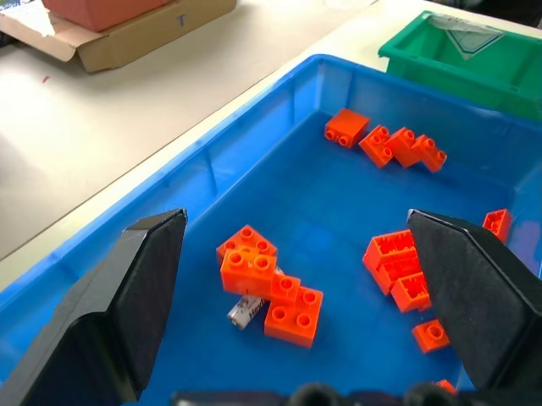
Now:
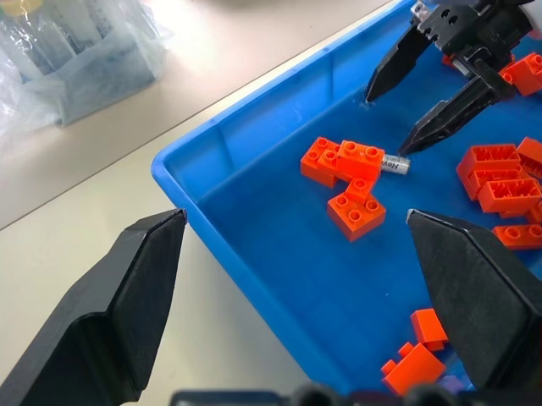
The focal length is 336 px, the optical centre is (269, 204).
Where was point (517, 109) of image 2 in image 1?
[403, 182]
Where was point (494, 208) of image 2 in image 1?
[412, 306]
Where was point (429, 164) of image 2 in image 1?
[334, 258]
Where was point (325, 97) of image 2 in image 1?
[206, 193]
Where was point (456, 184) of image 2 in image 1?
[366, 278]
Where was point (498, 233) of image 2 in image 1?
[422, 336]
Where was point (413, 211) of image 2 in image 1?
on the gripper
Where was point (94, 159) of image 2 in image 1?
out of view
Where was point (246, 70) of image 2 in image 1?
[108, 163]
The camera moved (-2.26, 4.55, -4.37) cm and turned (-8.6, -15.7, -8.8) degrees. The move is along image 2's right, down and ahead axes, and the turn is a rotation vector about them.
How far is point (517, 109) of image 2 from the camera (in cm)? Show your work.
Same point in image 1: (403, 182)
Lens distortion: too large to triangulate
Depth by eye ≈ 26.9 cm
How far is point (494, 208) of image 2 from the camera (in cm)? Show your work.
Same point in image 1: (412, 306)
Lens distortion: small
With the camera's turn undone = (412, 306) rotated by (8.6, 15.7, 8.8) degrees = (512, 295)
Disparity in y = 295 − 208 = 87 px
Pixels from centre = 295 − 204 = 91 px
Depth = (focal length × move down − pixels from centre × move ahead) / disparity = (336 × 4.55 − 91 × (-4.37)) / 87 = (1528.8 − (-397.67)) / 87 = 1926.47 / 87 = 22.1 cm
